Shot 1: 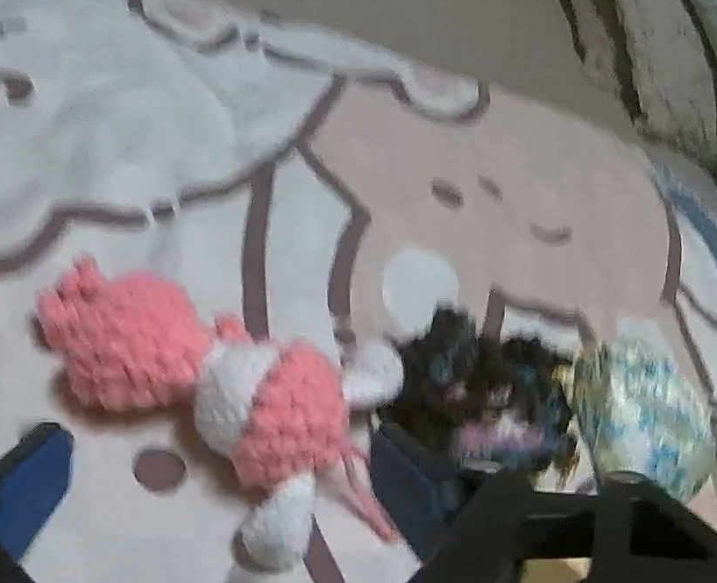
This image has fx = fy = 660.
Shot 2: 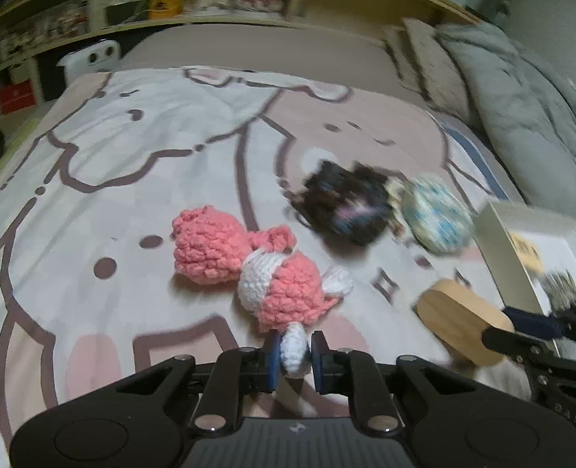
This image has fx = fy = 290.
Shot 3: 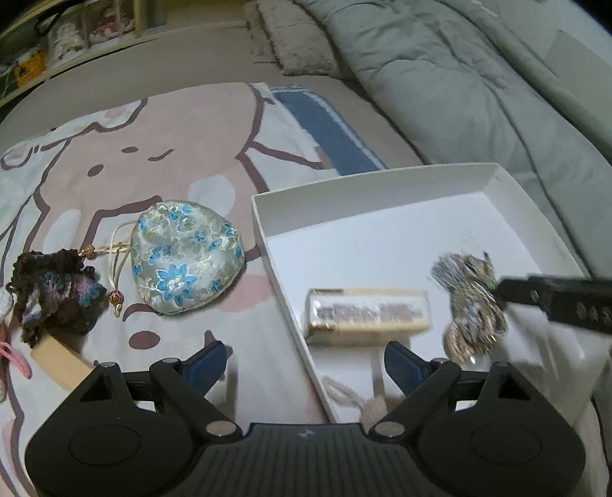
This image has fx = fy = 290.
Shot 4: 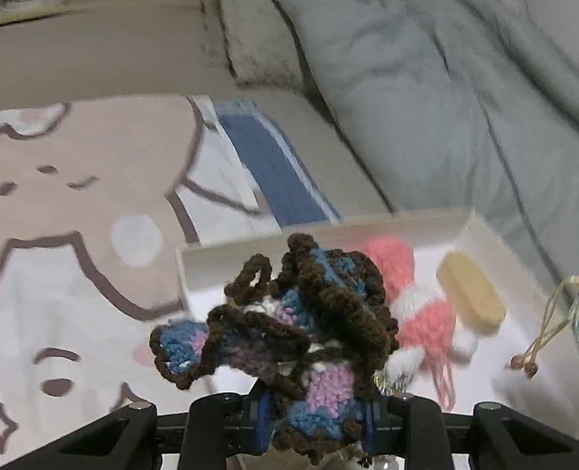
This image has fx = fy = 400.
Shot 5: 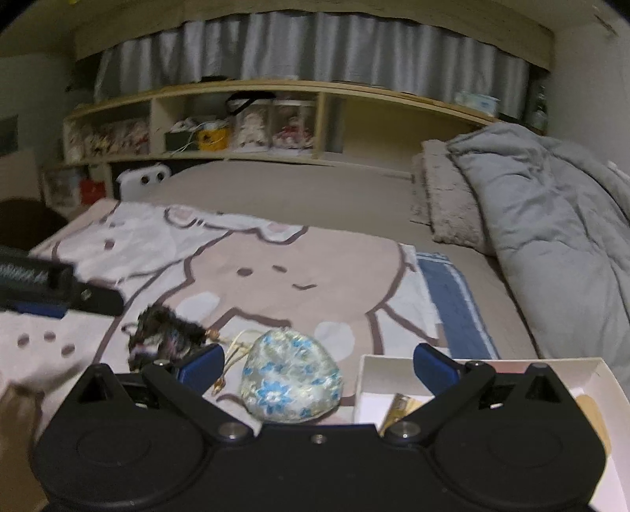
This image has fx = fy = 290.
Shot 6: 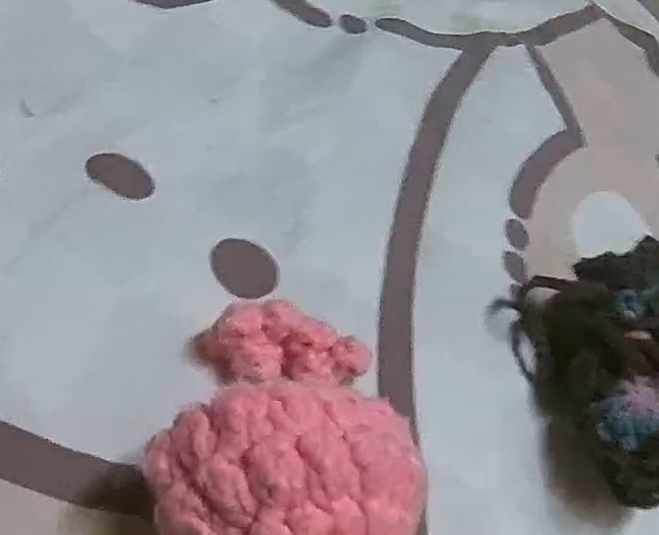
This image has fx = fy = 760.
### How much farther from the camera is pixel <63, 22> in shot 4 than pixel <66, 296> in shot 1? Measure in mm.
467 millimetres

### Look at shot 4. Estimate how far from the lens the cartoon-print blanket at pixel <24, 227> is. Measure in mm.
303 millimetres

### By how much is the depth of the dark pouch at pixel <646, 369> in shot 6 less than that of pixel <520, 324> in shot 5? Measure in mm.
176 millimetres

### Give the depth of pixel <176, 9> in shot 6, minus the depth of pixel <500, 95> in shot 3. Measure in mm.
-45 millimetres

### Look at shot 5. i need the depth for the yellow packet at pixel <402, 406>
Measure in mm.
214 millimetres

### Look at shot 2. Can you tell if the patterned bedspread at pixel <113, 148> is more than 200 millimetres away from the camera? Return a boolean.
True

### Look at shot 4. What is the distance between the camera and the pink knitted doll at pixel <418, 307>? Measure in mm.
276 millimetres

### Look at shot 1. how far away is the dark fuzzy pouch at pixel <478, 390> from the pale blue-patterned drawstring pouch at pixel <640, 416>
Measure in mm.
120 millimetres

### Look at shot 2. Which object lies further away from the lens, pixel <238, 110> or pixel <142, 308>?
Pixel <238, 110>

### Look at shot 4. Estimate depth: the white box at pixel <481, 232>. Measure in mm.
391 millimetres

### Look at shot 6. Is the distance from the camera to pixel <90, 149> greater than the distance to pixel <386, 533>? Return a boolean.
True

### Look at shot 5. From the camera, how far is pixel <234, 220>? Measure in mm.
528 millimetres

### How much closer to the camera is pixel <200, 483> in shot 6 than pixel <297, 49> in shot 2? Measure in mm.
535 millimetres

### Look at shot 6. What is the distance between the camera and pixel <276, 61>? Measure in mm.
263 millimetres

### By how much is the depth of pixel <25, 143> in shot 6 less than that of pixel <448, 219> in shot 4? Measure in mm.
199 millimetres

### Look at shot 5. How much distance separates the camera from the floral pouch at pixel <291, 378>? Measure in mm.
238 millimetres

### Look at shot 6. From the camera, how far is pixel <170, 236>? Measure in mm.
200 millimetres

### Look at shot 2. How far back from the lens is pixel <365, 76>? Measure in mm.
645 millimetres

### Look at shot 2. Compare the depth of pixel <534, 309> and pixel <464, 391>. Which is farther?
Pixel <534, 309>

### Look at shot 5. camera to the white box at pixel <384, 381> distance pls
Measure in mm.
244 millimetres

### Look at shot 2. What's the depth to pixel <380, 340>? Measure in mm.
207 millimetres

